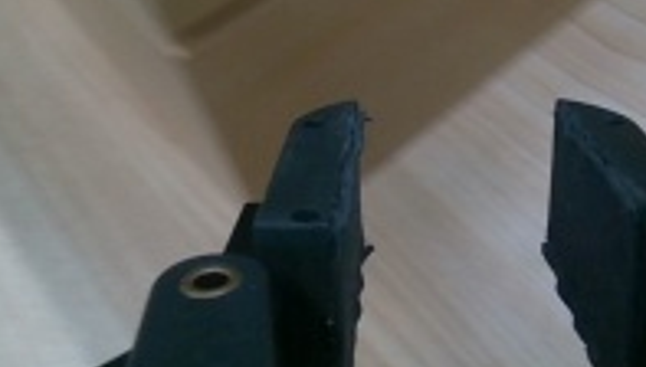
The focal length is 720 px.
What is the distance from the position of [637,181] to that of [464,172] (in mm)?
108

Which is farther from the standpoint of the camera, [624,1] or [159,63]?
[624,1]

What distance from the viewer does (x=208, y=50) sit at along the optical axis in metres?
0.121

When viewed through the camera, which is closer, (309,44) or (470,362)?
(309,44)

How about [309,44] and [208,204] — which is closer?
[309,44]

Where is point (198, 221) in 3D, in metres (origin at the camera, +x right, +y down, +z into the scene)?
(-0.031, 0.009, 0.187)

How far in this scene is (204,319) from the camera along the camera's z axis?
0.065m

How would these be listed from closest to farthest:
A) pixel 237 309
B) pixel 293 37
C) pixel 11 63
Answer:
pixel 237 309
pixel 293 37
pixel 11 63

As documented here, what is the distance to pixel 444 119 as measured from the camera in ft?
0.625

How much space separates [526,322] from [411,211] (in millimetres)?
39

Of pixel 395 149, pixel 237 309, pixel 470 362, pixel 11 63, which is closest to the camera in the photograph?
pixel 237 309

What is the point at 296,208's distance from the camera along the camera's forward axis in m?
0.074

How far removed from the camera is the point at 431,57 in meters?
0.166

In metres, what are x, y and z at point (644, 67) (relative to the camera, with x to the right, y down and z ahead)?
(0.090, -0.032, 0.189)

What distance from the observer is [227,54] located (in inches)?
4.90

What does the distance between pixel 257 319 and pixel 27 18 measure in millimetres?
202

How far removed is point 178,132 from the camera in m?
0.184

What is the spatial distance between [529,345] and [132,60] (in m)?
0.111

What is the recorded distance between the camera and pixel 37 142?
0.208 meters

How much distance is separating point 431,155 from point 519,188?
2.4 centimetres

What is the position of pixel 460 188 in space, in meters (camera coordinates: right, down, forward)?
(0.035, 0.001, 0.180)

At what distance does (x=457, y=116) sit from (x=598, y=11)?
0.186ft

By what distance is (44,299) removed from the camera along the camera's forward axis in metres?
0.183
